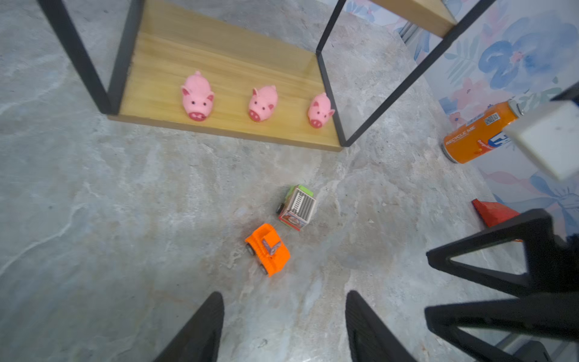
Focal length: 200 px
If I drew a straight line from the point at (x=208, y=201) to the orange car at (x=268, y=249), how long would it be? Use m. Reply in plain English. I get 0.080 metres.
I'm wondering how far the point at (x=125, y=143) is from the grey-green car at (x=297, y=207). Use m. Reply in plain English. That's roughly 0.185 metres.
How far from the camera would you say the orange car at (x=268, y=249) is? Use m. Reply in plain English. Looks like 0.189 metres.
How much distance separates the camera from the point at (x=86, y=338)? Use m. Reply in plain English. 0.144 metres, roughly.
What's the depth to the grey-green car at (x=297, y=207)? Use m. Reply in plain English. Roughly 0.207 metres.
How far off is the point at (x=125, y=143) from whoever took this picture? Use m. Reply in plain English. Its depth is about 0.205 metres.
